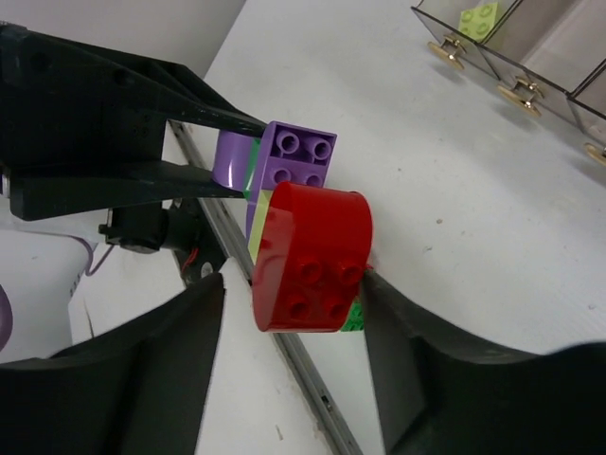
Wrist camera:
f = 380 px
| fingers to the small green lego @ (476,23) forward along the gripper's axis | 0.266 meters |
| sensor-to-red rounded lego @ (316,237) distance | 0.134 meters |
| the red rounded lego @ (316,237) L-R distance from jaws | right: 0.009 meters |
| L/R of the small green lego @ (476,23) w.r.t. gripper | right |
